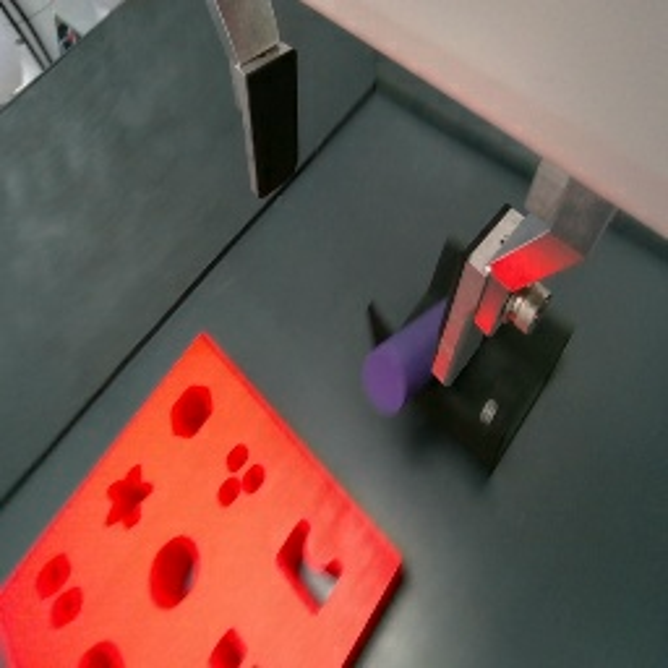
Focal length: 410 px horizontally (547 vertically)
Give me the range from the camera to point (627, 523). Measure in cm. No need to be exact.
29 cm
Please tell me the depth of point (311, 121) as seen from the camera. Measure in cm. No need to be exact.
50 cm
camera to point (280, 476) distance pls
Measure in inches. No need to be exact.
12 in
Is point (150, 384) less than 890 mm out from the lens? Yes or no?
yes
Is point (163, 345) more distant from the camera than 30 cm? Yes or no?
yes
